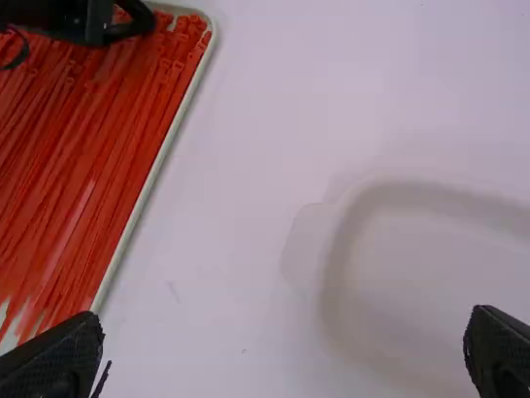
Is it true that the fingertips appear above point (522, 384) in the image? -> yes
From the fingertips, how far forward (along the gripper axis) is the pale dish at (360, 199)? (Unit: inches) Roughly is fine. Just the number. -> 7
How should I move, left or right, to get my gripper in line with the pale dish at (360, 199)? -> right
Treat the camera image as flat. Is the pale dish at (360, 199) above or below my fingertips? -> above
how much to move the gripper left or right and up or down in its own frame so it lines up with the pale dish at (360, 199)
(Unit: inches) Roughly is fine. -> right 2 and down 2
